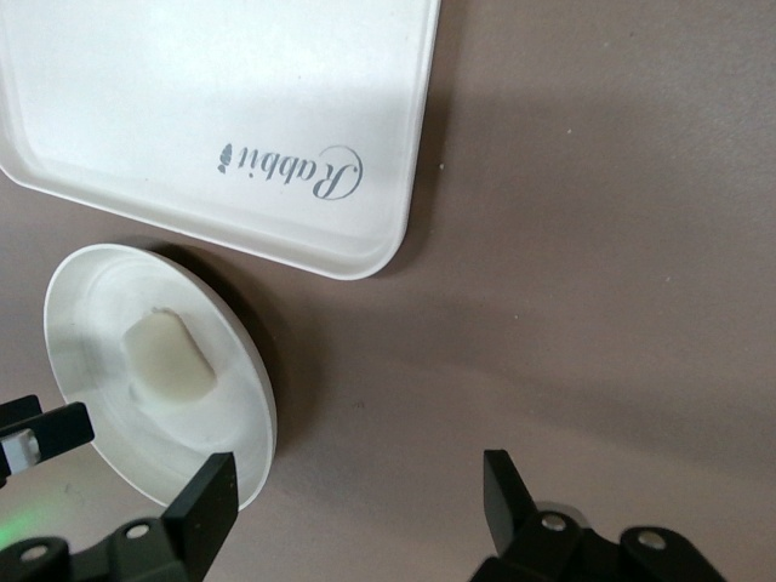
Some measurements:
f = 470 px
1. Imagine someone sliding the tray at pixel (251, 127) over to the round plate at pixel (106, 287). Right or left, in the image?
left
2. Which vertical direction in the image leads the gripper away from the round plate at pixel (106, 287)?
down
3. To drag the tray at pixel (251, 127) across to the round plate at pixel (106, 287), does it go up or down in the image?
down
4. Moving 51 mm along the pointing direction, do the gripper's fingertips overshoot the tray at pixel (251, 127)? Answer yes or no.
no
